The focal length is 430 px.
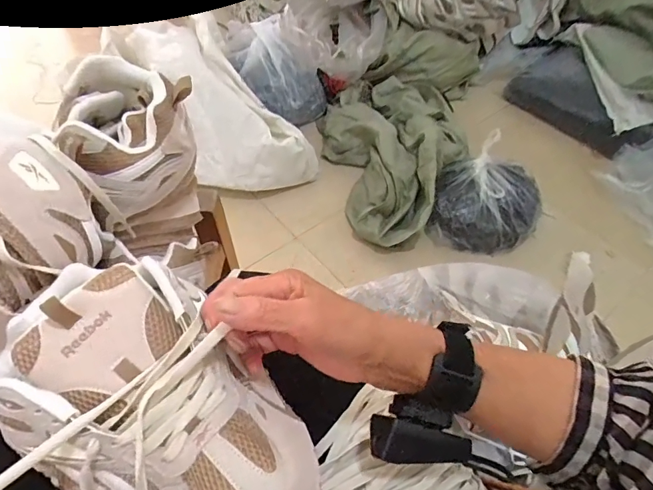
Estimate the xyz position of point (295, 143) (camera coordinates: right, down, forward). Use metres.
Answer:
(-0.079, -0.257, 1.083)

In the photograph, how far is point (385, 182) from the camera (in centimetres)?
105.7

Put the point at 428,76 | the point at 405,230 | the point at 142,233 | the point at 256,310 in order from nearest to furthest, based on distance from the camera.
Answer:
1. the point at 256,310
2. the point at 142,233
3. the point at 405,230
4. the point at 428,76

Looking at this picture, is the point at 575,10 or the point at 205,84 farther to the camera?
the point at 575,10

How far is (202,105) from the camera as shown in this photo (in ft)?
3.570

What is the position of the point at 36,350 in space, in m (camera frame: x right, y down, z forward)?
(-0.177, 0.064, 0.261)

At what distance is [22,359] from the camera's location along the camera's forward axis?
26.1cm

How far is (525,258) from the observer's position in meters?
1.063

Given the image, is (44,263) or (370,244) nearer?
(44,263)

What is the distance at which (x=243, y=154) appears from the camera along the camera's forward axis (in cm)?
109.1

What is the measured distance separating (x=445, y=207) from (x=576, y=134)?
703 mm

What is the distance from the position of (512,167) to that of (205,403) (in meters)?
0.949

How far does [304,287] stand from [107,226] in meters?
0.231

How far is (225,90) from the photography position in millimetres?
1123

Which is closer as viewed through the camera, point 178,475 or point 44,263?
point 178,475

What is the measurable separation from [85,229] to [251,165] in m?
0.760

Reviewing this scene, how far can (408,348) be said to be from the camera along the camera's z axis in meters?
0.284

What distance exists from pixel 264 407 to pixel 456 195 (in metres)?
0.824

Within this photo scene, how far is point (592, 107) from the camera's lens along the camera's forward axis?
1.257 meters

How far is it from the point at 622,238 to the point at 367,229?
2.080 ft

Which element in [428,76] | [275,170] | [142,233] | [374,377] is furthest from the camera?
[428,76]

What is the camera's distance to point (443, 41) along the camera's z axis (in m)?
1.345

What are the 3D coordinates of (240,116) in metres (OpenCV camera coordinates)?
(-0.213, -0.320, 1.063)
